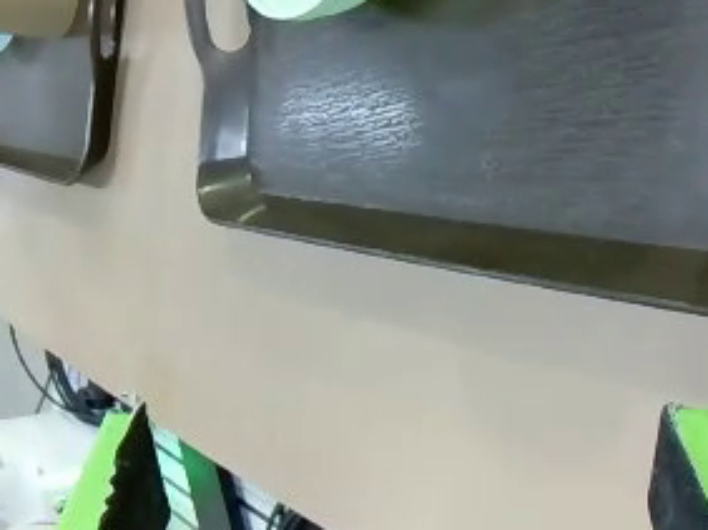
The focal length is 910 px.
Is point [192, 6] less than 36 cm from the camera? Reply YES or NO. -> NO
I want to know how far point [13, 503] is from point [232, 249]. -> 56.0 cm
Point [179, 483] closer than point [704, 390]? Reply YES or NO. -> NO
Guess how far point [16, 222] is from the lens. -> 85.8 cm
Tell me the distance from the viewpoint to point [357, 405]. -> 45.9 cm
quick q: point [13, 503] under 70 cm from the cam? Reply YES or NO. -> NO
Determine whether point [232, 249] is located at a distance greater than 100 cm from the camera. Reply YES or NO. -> NO
